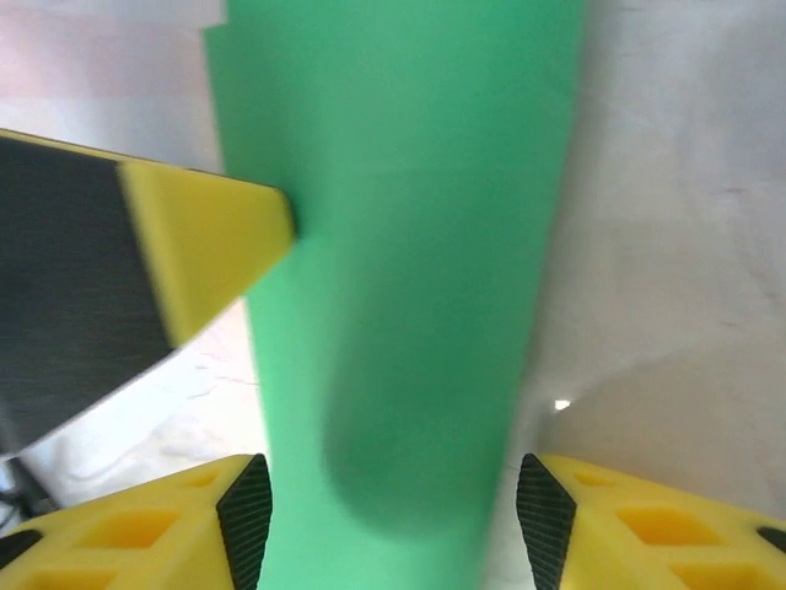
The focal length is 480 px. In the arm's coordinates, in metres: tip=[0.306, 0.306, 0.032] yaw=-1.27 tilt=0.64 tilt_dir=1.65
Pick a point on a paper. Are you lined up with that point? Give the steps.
Paper: pixel (407, 245)
Spot straight below the gripper: (449, 427)
Gap right in the picture ≈ -0.010 m
Gap up in the picture ≈ 0.041 m
Picture right, in the arm's axes = (cos(yaw), sin(yaw)) = (cos(-1.27), sin(-1.27)) = (0.296, -0.955)
Picture up, in the arm's axes = (-sin(yaw), cos(yaw)) = (0.955, 0.296)
Move = gap right * picture right + gap up * picture up = -0.010 * (0.296, -0.955) + 0.041 * (0.955, 0.296) = (0.036, 0.022) m
Goal = tip + move = (0.306, 0.306) + (0.036, 0.022) = (0.342, 0.328) m
Length of the move = sqrt(0.036^2 + 0.022^2) = 0.042 m
Lined up (within 0.02 m)? 0.042 >= 0.02, so no
